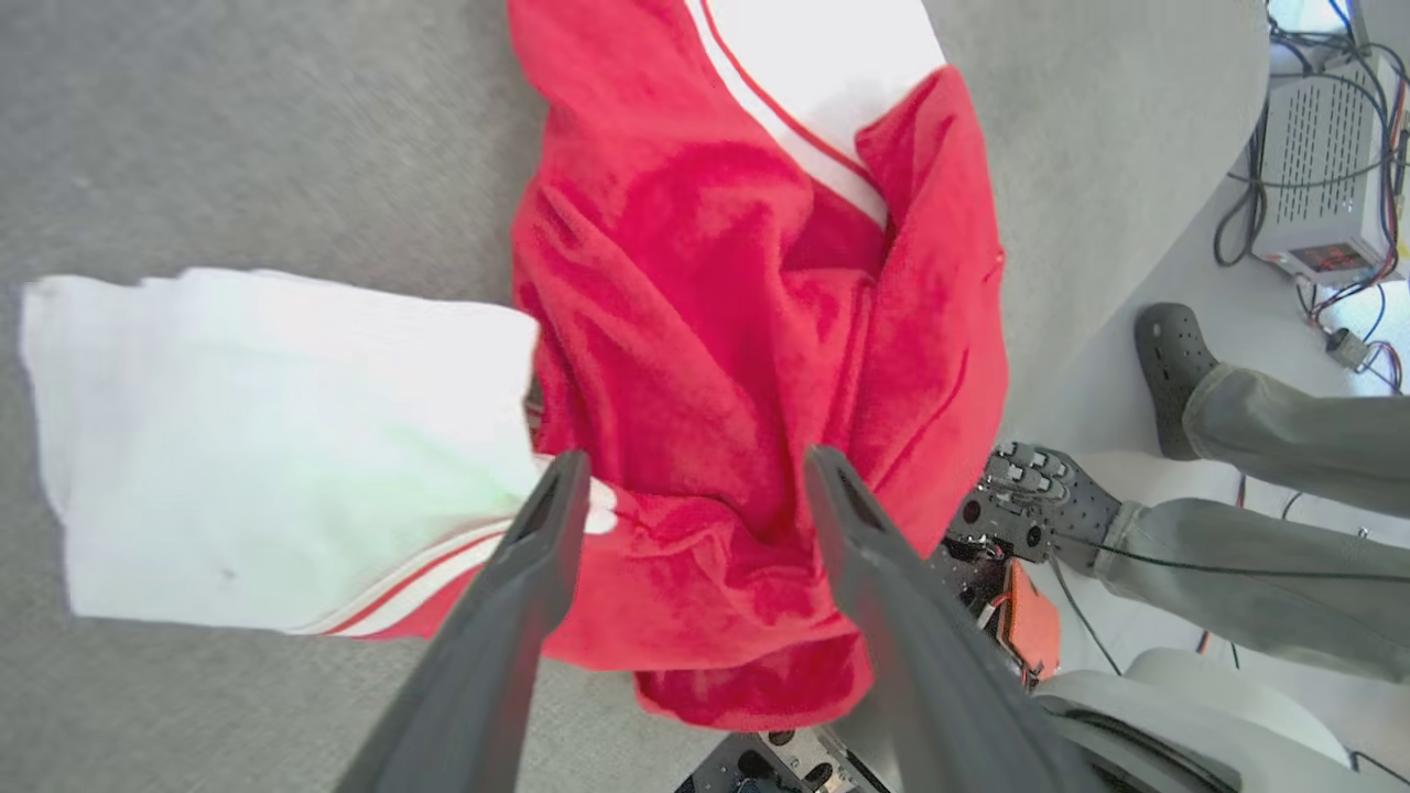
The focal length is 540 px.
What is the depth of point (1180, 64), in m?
0.30
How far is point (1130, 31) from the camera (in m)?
0.28
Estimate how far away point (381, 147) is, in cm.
15.0
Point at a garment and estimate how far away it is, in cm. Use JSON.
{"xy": [761, 257], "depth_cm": 15.5}
